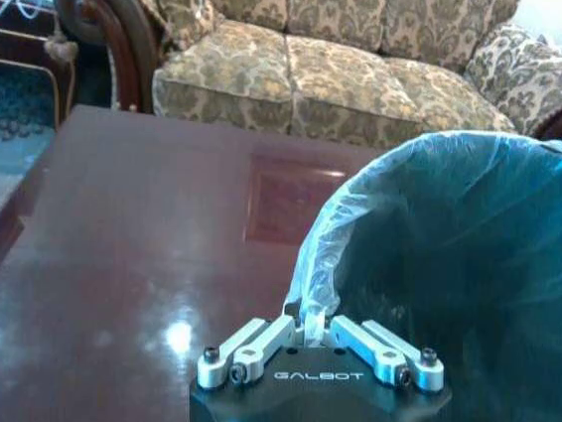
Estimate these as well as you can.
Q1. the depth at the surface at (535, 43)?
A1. About 59.7 inches from the camera.

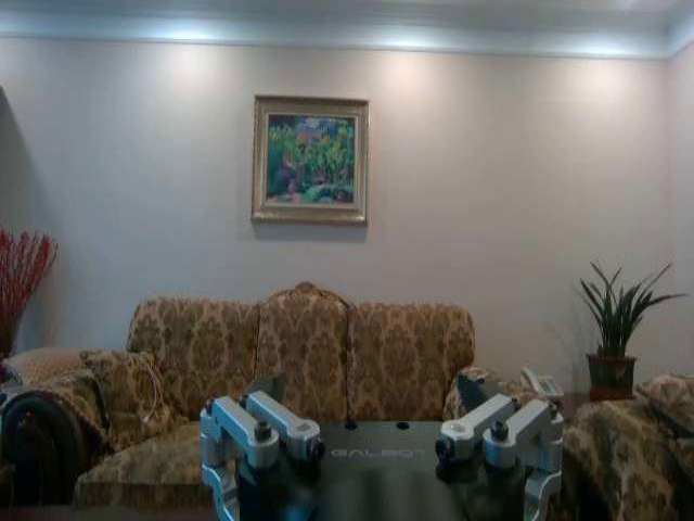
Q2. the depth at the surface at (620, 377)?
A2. About 81.6 inches from the camera.

